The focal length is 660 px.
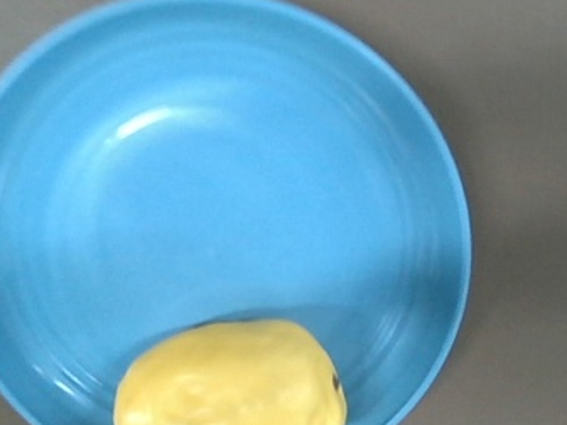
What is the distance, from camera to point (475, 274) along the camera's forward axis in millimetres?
270

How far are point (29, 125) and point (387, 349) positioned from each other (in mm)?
168

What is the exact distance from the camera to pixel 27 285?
26.7 cm

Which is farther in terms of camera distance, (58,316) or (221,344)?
(58,316)

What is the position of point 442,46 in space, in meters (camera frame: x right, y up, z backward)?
(0.060, 0.063, -0.251)

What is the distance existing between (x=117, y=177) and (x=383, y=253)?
0.365 ft

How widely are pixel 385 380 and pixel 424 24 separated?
0.140 m

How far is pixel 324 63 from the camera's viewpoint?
0.800 feet

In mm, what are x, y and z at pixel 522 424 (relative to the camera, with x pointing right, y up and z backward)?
(102, -91, -283)

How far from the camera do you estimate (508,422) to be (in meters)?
0.283

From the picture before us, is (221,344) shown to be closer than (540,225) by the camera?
Yes

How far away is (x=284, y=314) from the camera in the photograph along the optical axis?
0.271 metres

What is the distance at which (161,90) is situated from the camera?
25.2 centimetres

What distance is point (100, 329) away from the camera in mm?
273

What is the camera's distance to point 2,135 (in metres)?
0.248

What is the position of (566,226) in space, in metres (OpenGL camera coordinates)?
(0.113, -0.006, -0.265)

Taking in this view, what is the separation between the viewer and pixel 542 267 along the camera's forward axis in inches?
10.57

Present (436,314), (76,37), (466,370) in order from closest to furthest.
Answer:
1. (76,37)
2. (436,314)
3. (466,370)

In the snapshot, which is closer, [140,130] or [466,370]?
[140,130]

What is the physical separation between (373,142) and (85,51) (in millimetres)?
114

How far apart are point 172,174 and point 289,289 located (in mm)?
67

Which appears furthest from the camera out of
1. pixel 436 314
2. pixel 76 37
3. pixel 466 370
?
pixel 466 370

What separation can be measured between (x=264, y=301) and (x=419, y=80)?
108 mm
